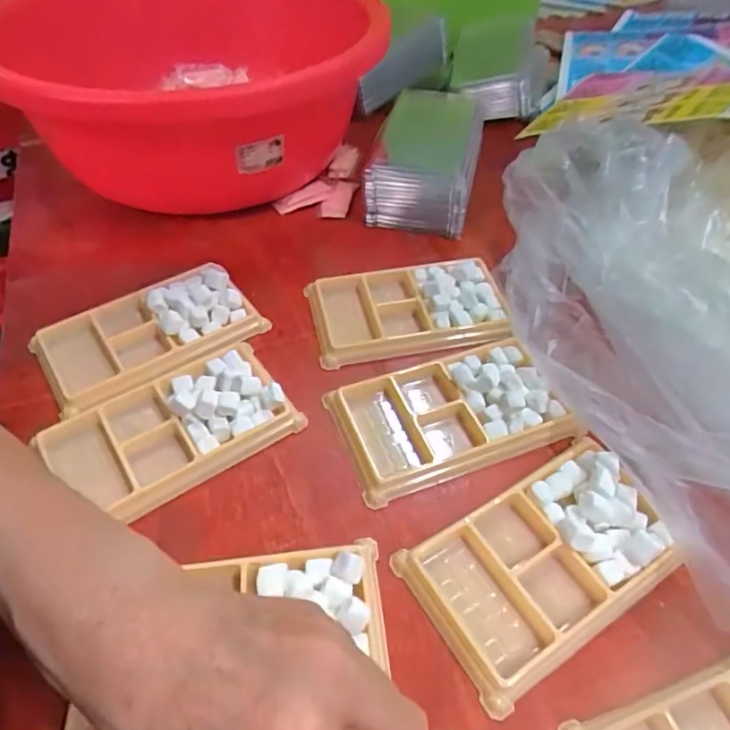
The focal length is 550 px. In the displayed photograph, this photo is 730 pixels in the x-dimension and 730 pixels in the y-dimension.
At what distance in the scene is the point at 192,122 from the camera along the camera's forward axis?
0.340m

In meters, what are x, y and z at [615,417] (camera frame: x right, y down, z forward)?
(0.132, 0.028, 0.288)

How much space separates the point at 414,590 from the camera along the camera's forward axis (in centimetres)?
26.2

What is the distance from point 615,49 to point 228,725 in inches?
26.56

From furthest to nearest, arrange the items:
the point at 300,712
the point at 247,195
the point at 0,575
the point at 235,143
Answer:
1. the point at 247,195
2. the point at 235,143
3. the point at 0,575
4. the point at 300,712

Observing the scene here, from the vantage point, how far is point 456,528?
0.275 meters

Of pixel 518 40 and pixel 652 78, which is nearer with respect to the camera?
pixel 652 78

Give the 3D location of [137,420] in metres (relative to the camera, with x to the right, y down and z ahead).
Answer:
(-0.138, 0.033, 0.333)

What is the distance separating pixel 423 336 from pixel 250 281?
14.2 cm

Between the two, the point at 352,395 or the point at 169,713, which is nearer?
the point at 169,713

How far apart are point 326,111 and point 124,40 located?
0.305 m

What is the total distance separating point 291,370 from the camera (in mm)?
354

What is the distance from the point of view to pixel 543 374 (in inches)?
12.96

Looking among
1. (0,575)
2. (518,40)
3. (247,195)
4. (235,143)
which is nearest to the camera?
(0,575)

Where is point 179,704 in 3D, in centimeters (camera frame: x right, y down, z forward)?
(-5.5, 10.1, 16.3)

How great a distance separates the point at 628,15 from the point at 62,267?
681 millimetres

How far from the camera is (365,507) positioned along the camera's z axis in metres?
0.290

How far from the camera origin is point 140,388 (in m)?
0.330

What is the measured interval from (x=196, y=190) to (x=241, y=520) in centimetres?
25.8

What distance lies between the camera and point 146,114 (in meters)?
0.332

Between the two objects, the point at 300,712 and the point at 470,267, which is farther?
the point at 470,267

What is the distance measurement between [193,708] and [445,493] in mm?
168

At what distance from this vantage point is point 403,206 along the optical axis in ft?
1.385
